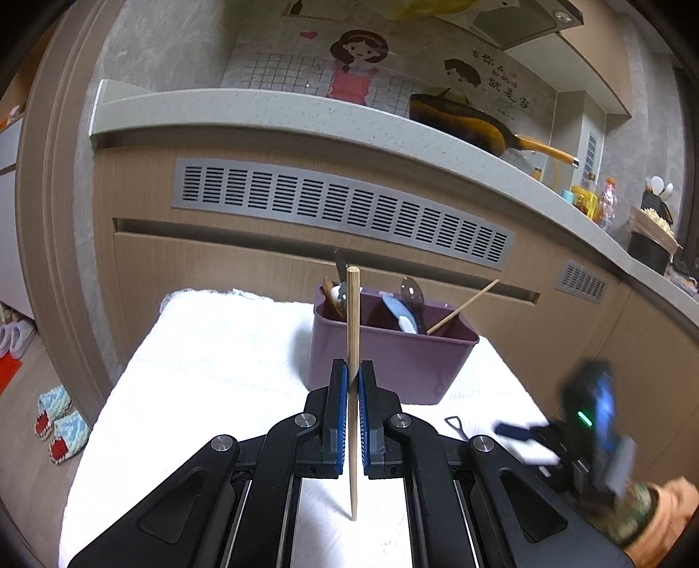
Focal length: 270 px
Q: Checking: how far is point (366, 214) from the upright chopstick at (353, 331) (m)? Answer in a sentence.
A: The vector from point (366, 214) to the upright chopstick at (353, 331) has a length of 0.311 meters.
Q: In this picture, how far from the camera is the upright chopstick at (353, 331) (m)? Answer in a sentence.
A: The camera depth at the upright chopstick at (353, 331) is 0.110 meters.
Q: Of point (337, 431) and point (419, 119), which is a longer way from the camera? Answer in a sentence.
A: Looking at point (337, 431) and point (419, 119), the one further back is point (419, 119).
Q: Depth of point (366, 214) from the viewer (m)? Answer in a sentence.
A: Along the camera's viewing axis, point (366, 214) is 0.389 meters out.
